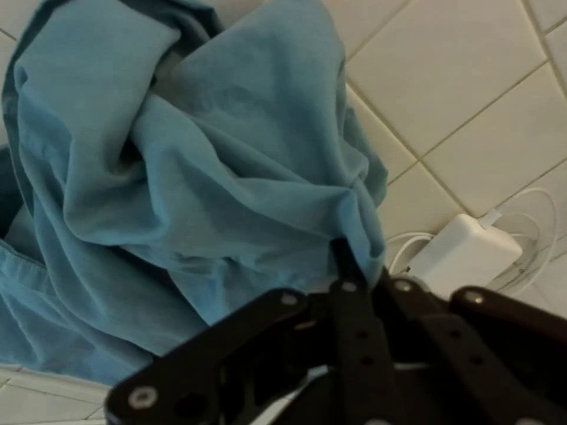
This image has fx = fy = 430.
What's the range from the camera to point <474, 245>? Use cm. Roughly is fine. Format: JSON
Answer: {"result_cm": 40}
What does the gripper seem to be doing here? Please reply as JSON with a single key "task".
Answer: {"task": "gripping or handling a piece of cloth"}
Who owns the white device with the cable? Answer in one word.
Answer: Unknown
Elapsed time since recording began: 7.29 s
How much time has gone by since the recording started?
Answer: 7.29 seconds have gone by since the recording started.
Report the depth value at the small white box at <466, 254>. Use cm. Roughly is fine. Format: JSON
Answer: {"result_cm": 40}
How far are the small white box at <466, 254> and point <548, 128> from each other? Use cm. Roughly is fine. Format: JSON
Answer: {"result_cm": 13}
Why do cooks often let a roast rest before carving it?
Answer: Resting helps the meat hold on to its juices, so less runs out when it is carved.
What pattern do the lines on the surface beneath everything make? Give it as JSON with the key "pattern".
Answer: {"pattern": "grid of tiles"}
